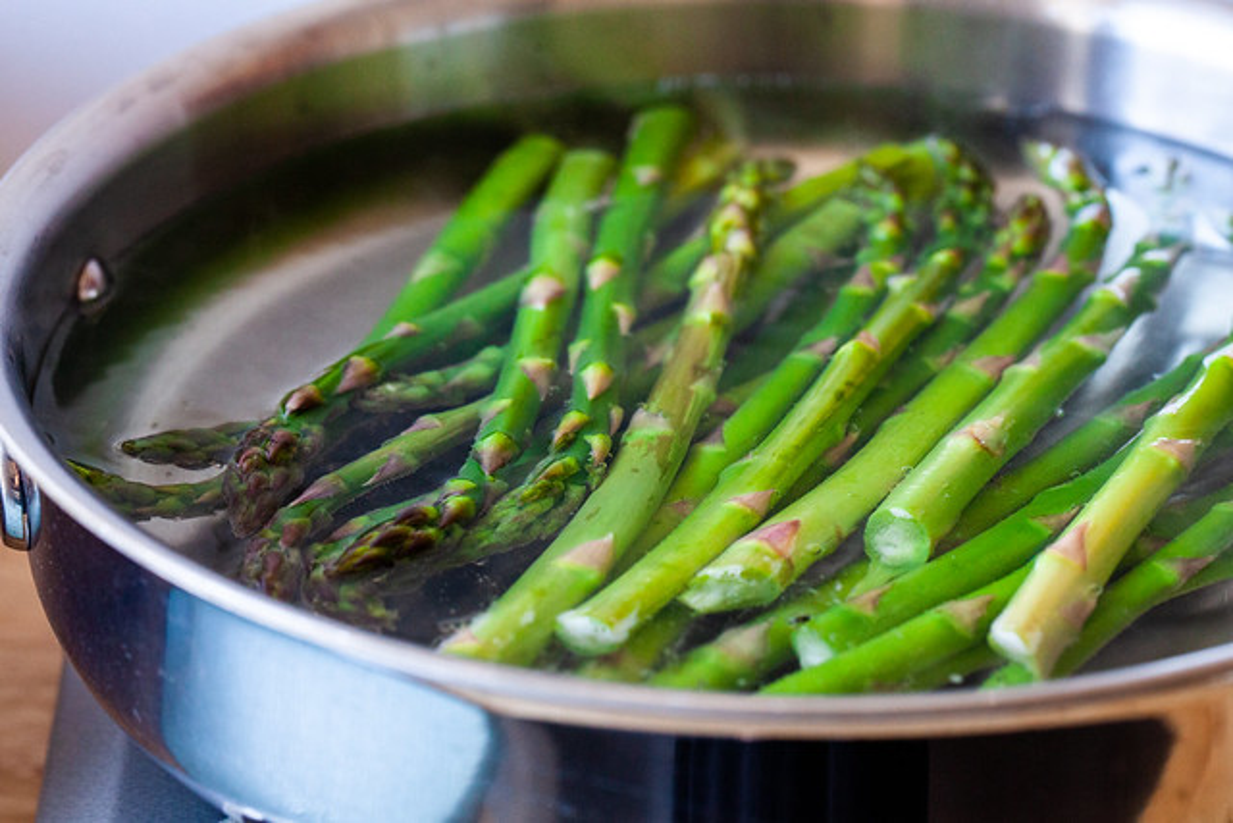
ok so pixel <577, 303> and the asparagus spear at <636, 450>, which one is further away from the camera in this shot
[a] the asparagus spear at <636, 450> [b] pixel <577, 303>
=> b
ok so the cut asparagus end at <736, 584> and pixel <1128, 230>, which one is further away from the camera in this shot
[a] pixel <1128, 230> [b] the cut asparagus end at <736, 584>
=> a
ok so pixel <199, 74> and pixel <875, 511>, which one is further away from the camera in this shot
[a] pixel <875, 511> [b] pixel <199, 74>
=> b
How much distance lies between the cut asparagus end at <736, 584> and the asparagus spear at <636, 450>, point to point?
[a] 9.6 cm [b] 2.1 cm [c] 1.0 cm [d] 4.5 cm
=> d
What distance separates pixel <577, 303> from pixel <875, 511>?
[a] 15.7 cm [b] 10.9 cm [c] 22.4 cm
=> b
Quick check: how far is pixel <1128, 230> from pixel <199, 74>?
[a] 23.2 cm [b] 77.4 cm [c] 42.4 cm [d] 12.7 cm
=> a
